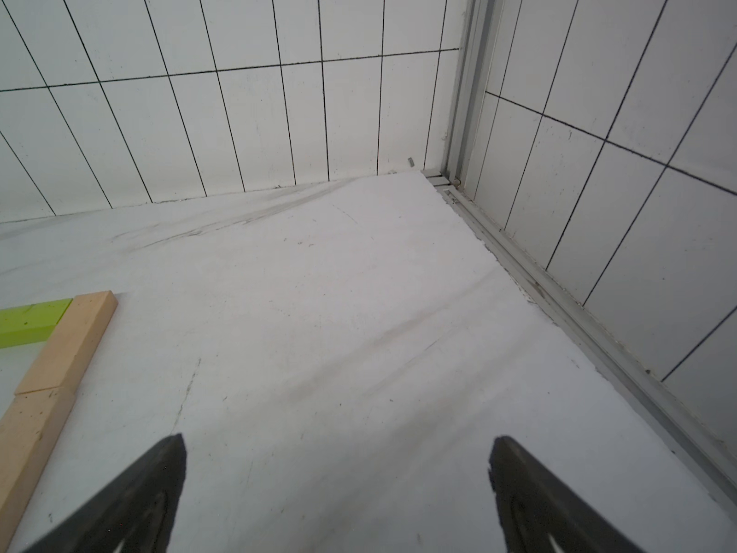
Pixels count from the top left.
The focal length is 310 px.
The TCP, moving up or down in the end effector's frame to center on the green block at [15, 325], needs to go 5.1 cm down.
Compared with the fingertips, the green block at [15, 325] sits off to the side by 24.9 cm left.
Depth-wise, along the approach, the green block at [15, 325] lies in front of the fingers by 13.3 cm.
